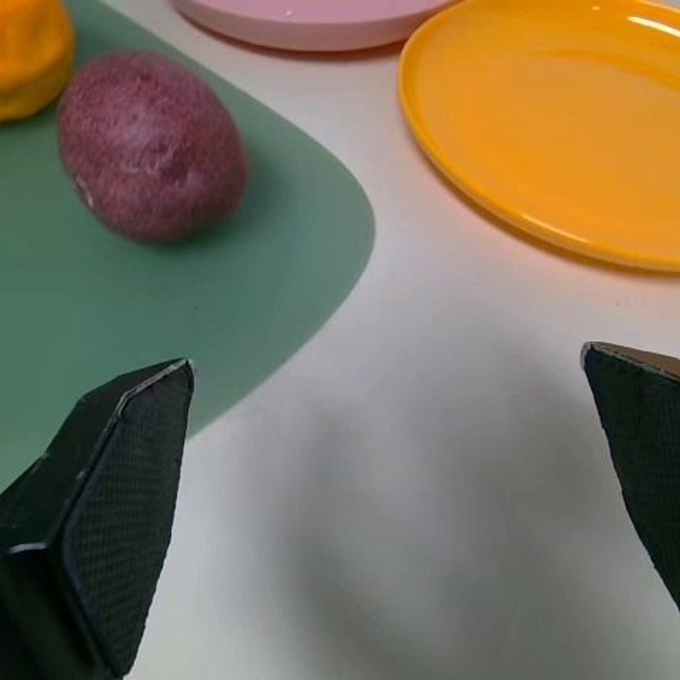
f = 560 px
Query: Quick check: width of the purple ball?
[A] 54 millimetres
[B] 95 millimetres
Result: [A] 54 millimetres
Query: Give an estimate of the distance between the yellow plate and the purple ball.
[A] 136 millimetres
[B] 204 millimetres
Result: [B] 204 millimetres
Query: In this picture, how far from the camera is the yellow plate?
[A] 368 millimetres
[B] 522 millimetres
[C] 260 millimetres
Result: [C] 260 millimetres
